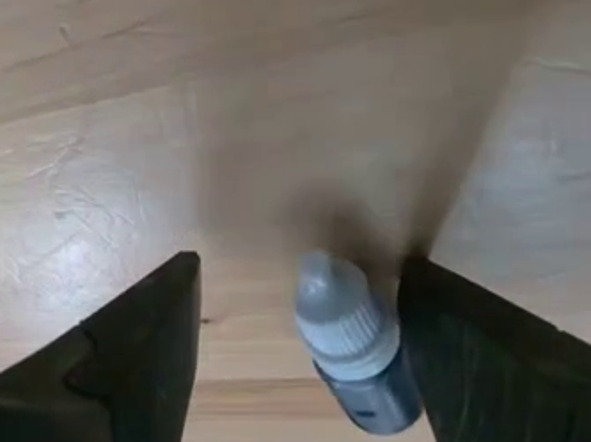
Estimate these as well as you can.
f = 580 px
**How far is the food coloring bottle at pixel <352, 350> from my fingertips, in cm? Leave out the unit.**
1.6

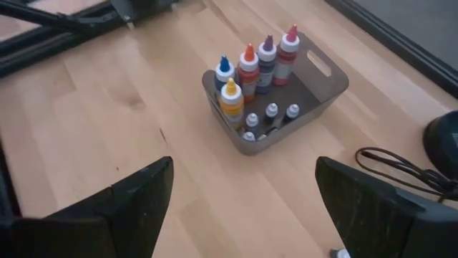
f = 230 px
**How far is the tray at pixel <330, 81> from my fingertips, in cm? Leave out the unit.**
33.3

